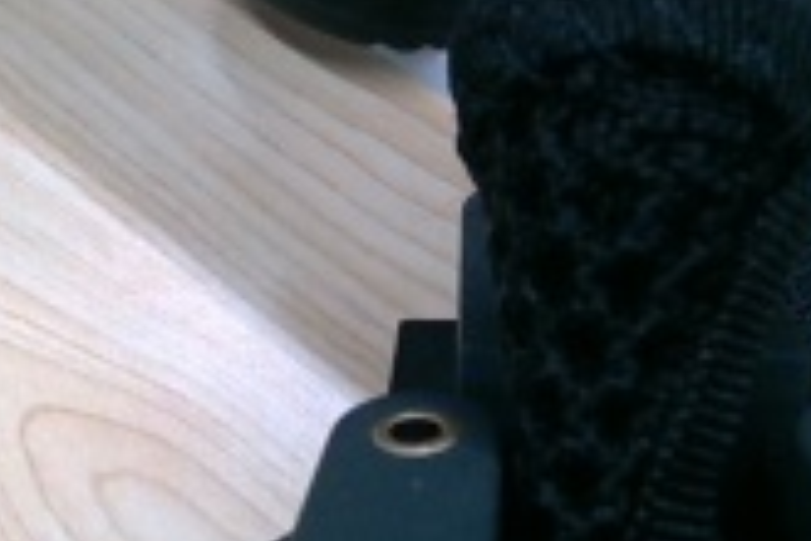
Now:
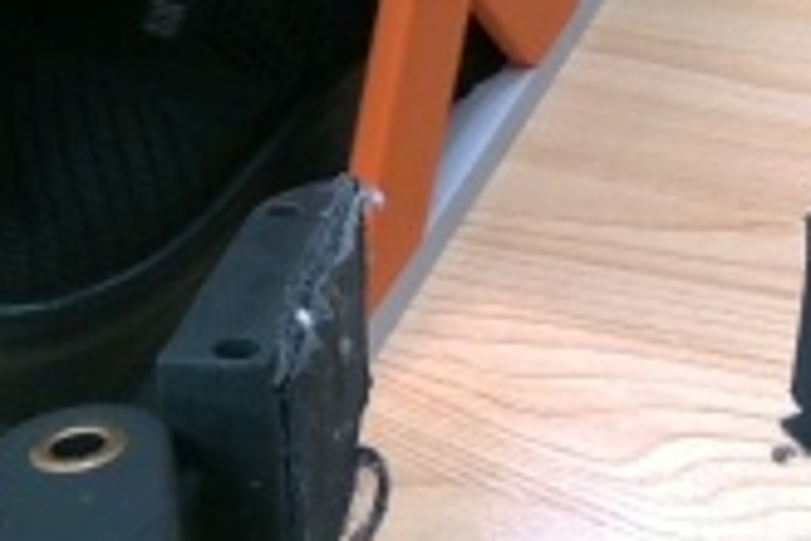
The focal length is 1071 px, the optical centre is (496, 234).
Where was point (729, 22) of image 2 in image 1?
out of view
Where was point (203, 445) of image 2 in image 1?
on the gripper
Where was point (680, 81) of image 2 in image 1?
out of view
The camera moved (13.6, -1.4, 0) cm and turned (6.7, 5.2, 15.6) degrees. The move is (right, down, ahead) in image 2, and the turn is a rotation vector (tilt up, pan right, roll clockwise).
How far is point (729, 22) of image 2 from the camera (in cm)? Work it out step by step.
Match in image 1: out of view, so can't triangulate
Estimated depth ≈ 33.1 cm
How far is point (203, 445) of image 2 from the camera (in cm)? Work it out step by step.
Match in image 1: it moves with the camera, so can't triangulate
Estimated depth ≈ 7.6 cm
